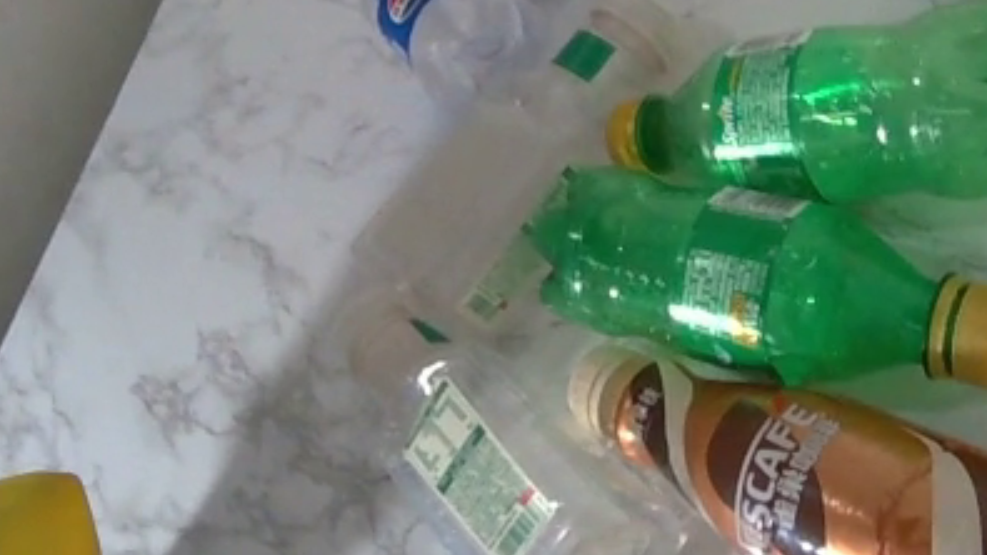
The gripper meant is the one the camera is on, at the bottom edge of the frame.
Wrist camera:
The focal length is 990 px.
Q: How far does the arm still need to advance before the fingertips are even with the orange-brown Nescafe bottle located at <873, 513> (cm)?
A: 12.2
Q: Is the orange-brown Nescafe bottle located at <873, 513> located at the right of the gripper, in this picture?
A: yes
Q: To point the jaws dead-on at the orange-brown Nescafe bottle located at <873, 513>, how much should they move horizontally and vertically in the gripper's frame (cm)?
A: right by 8.4, down by 11.8
